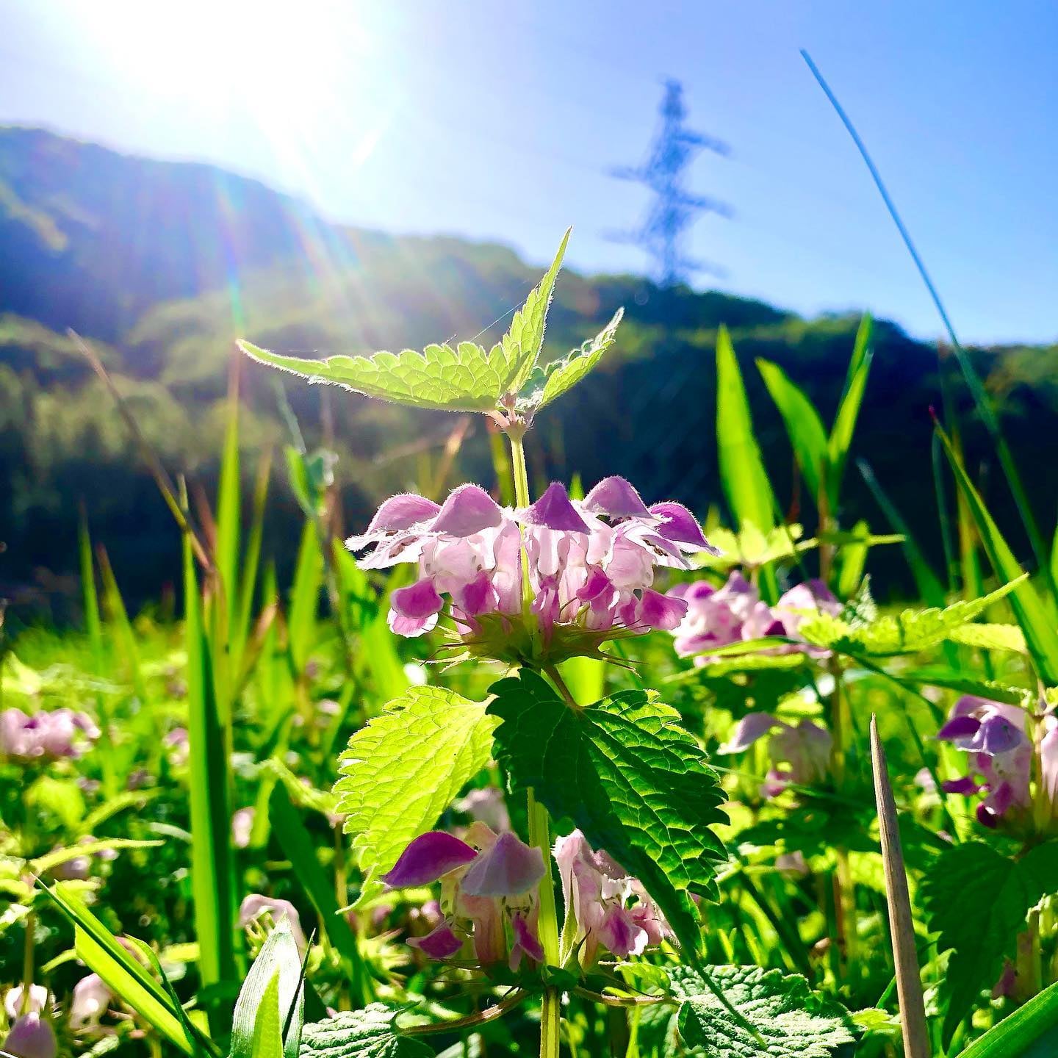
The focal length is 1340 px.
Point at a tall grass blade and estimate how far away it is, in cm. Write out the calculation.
Pixel: (957, 349)
Opposite edges: (805, 53), (1055, 595)
Size in the image = √((1055 − 805)² + (595 − 53)²) = 597 px
Physical size ≈ 23.0 cm
Depth = focal length × physical size / size in the image = 1340 × 23.0 / 597 = 51.6 cm
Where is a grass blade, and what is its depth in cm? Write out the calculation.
Pixel: (206, 796)
Opposite edges: (187, 542), (219, 983)
Size in the image = √((219 − 187)² + (983 − 542)²) = 442 px
Physical size ≈ 15.0 cm
Depth = focal length × physical size / size in the image = 1340 × 15.0 / 442 = 45.5 cm
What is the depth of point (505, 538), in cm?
32.3
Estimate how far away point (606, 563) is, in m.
0.323
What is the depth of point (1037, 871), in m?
0.371
